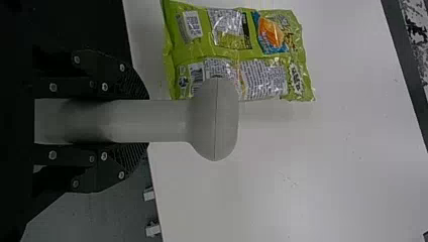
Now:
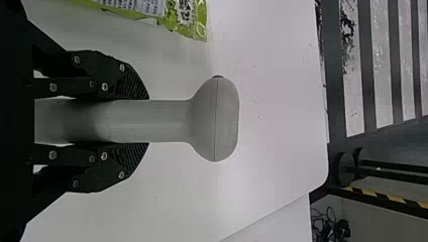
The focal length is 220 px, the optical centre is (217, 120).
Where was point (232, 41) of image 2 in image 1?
[327, 93]
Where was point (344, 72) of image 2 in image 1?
[424, 83]
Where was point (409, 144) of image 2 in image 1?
out of view
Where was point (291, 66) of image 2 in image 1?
[381, 103]
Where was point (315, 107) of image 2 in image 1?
[413, 138]
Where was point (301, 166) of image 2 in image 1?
[410, 201]
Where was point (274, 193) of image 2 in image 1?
[387, 229]
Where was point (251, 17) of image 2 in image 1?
[339, 69]
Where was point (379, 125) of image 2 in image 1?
out of view
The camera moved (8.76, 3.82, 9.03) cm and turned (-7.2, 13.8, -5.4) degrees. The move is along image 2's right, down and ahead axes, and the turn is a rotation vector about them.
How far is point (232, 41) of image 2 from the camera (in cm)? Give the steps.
In image 1: (327, 93)
Lens distortion: small
Corrected for the turn = (327, 93) rotated by (7.2, -13.8, 5.4) degrees = (271, 75)
Disparity in x = 271 - 232 = 39 px
Pixels from centre = 271 - 217 = 54 px
Depth = (focal length * move right - pixels from centre * move ahead) / disparity = (220 * 8.76 - 54 * 9.03) / 39 = (1927.2 - 487.62) / 39 = 1439.58 / 39 = 36.9 cm
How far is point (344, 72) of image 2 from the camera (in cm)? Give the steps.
In image 1: (424, 83)
Lens distortion: small
Corrected for the turn = (424, 83) rotated by (7.2, -13.8, 5.4) degrees = (348, 77)
Disparity in y = 77 - 72 = 5 px, too small to triangulate
Estimated depth ≈ 212.7 cm
